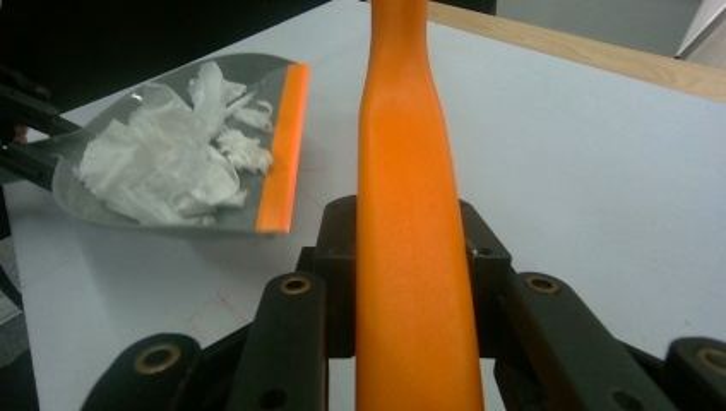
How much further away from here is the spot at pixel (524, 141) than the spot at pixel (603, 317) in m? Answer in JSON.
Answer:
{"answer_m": 0.106}
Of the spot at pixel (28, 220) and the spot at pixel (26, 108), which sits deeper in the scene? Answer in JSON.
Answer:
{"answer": "spot at pixel (28, 220)"}
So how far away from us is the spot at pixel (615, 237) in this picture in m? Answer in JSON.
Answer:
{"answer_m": 0.233}
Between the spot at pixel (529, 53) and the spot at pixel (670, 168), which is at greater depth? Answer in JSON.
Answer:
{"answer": "spot at pixel (529, 53)"}
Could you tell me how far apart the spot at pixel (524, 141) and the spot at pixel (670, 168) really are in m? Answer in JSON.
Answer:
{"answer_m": 0.100}
